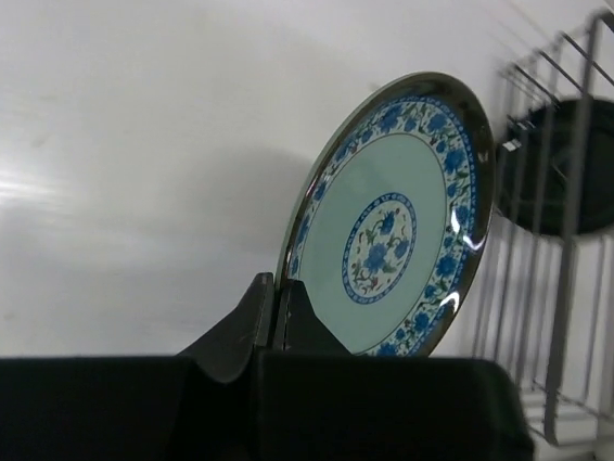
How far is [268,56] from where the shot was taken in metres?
0.319

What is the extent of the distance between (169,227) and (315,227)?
144 millimetres

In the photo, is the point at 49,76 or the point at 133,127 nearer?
the point at 49,76

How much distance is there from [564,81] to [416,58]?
312 millimetres

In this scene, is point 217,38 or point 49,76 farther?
point 217,38

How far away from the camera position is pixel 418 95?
0.184 metres

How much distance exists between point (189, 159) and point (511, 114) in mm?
407

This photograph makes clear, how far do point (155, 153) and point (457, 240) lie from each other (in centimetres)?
19.0

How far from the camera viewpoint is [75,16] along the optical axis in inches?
9.53

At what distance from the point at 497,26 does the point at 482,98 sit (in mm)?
93

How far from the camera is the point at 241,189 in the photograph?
306 millimetres

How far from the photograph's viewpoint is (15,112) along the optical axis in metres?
0.225

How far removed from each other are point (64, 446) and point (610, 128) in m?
0.513

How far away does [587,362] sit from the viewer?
0.656m

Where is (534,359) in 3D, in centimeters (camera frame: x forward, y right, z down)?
(55.9, 29.9, 17.0)

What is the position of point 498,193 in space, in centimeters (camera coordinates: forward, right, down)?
(45.8, 20.4, -3.9)

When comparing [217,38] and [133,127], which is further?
[217,38]

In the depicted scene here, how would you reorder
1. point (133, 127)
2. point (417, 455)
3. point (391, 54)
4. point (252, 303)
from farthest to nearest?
point (391, 54)
point (133, 127)
point (252, 303)
point (417, 455)

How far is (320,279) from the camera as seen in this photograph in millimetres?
175

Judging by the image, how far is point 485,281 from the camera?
48.7cm

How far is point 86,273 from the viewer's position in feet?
0.806

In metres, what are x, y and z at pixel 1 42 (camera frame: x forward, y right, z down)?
(0.222, -0.162, -0.099)

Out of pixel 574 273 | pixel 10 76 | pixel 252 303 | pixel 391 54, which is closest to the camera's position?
pixel 252 303
